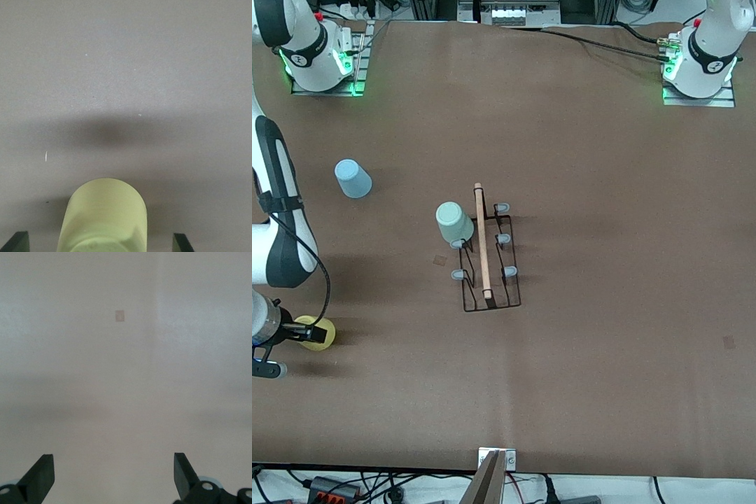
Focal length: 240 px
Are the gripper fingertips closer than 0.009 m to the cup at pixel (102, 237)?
no

